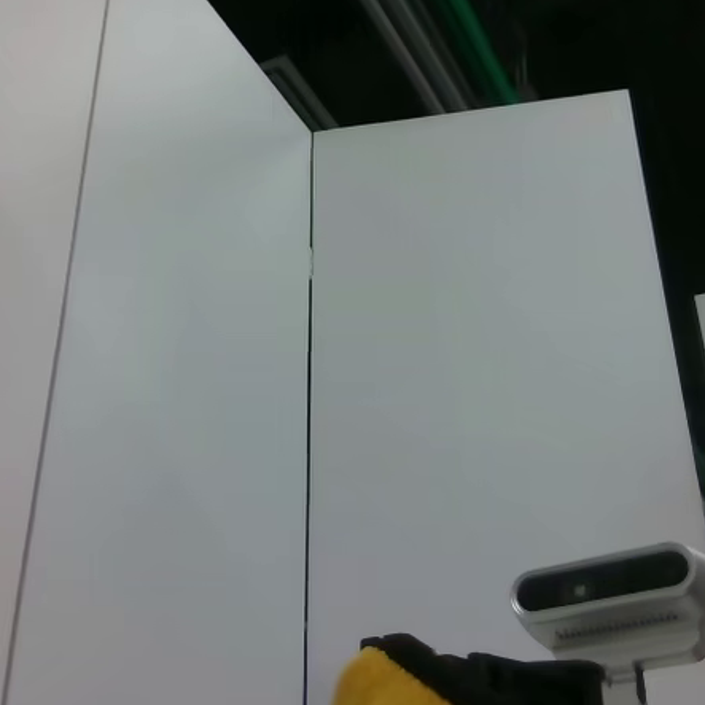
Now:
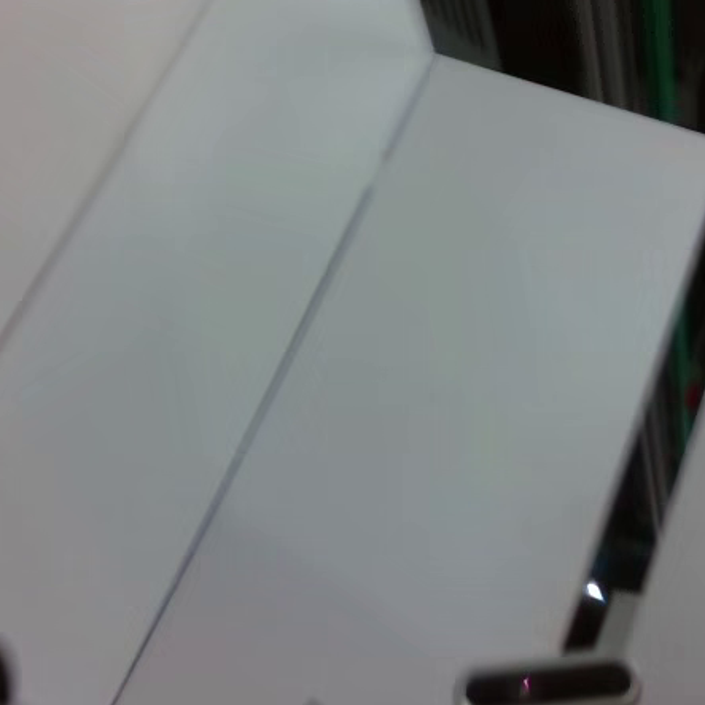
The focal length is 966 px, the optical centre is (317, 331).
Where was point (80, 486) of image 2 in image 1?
out of view
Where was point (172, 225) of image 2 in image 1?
[156, 389]
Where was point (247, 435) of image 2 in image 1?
[315, 579]
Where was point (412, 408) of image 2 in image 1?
[470, 475]
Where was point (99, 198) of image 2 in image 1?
[74, 389]
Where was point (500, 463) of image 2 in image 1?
[586, 493]
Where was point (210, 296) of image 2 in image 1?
[222, 449]
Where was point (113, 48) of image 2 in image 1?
[29, 229]
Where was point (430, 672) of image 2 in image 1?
out of view
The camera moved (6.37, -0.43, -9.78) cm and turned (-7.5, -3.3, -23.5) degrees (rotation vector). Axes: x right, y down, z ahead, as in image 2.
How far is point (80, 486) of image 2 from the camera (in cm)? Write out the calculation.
Match in image 1: out of view, so can't triangulate
Depth by eye ≈ 94.0 cm
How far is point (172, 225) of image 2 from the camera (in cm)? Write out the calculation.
Match in image 1: (156, 389)
Lens distortion: small
Corrected for the turn = (156, 389) rotated by (7.5, 3.3, 23.5) degrees = (226, 208)
Parallax in x = 226 - 172 = 54 px
Pixels from centre = 226 - 317 = -91 px
Depth = (focal length * move right - pixels from centre * move ahead) / parallax = (966 * 6.37 - (-91) * (-9.78)) / 54 = (6153.42 - 889.98) / 54 = 5263.44 / 54 = 97.5 cm
